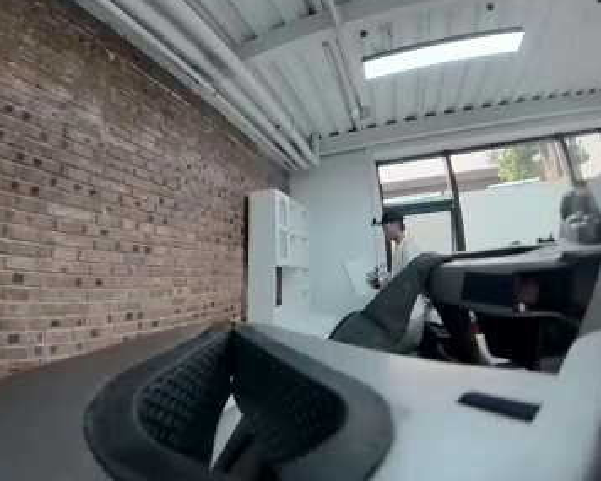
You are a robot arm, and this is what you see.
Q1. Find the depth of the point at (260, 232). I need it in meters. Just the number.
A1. 2.16

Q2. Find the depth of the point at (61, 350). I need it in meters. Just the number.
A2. 0.74

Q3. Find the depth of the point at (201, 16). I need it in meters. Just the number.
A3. 1.23

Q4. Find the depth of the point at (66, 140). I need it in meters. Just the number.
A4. 0.74

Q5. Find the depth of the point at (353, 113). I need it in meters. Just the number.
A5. 2.14

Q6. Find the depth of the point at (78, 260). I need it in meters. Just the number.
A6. 0.83

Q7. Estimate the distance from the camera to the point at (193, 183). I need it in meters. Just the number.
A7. 1.58

